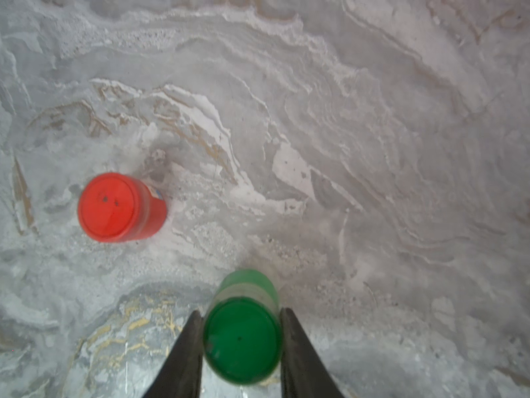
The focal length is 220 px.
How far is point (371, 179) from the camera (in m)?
0.134
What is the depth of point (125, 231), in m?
0.110
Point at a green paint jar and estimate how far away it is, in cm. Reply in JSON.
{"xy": [241, 328], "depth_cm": 7.8}
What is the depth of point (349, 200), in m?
0.134
